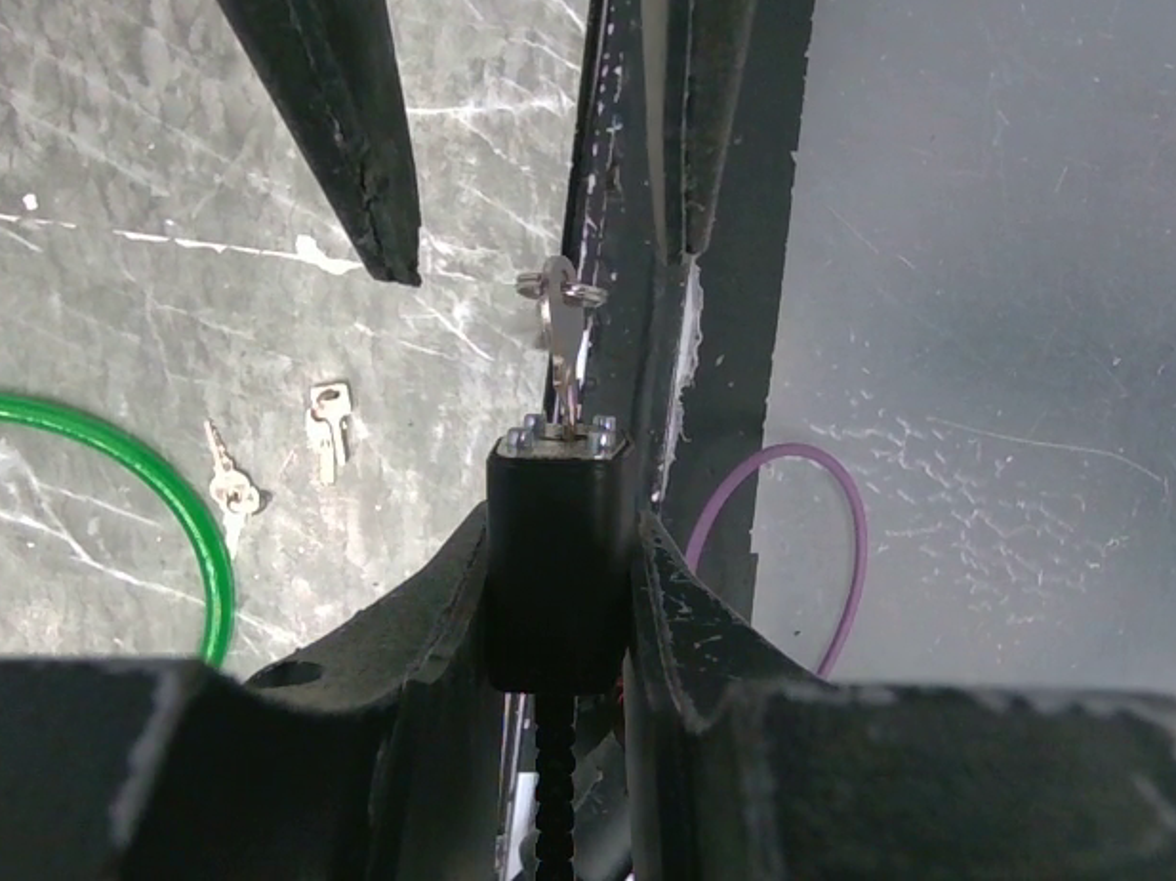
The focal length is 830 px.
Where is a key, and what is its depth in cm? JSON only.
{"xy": [328, 395], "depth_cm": 42.2}
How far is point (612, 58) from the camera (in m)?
0.441
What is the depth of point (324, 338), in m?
0.422
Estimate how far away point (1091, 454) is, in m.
0.530
